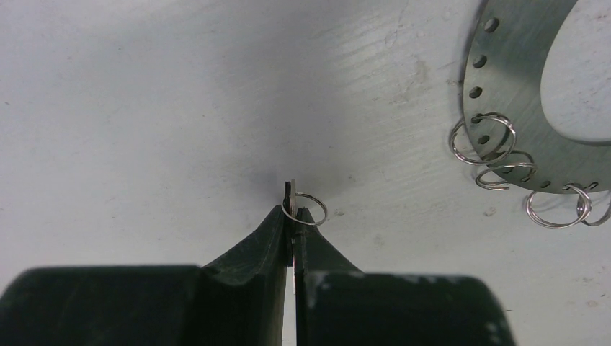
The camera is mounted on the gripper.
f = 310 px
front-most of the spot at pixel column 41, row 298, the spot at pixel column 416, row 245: the spot at pixel column 41, row 298
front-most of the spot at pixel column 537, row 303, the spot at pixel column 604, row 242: the spot at pixel column 604, row 242
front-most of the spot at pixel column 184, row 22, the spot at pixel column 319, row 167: the spot at pixel column 184, row 22
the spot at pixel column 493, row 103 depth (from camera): 118 millimeters
